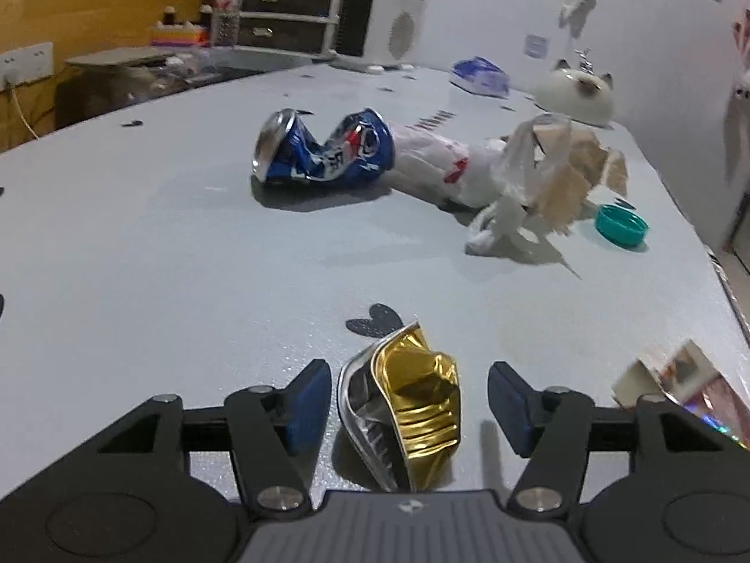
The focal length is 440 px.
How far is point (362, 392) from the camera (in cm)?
13.9
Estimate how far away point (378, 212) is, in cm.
31.2
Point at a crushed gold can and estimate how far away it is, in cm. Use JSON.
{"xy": [416, 404], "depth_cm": 13.6}
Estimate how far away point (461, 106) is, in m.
0.712
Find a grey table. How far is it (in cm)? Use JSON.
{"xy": [146, 263], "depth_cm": 21.5}
